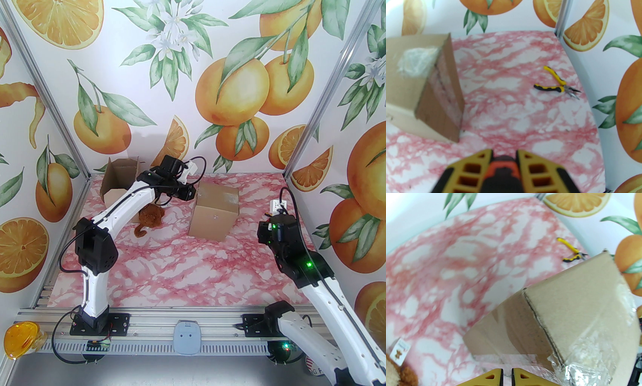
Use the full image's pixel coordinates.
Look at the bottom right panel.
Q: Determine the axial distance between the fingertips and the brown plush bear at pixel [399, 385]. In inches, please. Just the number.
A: 0.9
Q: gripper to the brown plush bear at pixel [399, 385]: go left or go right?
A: left
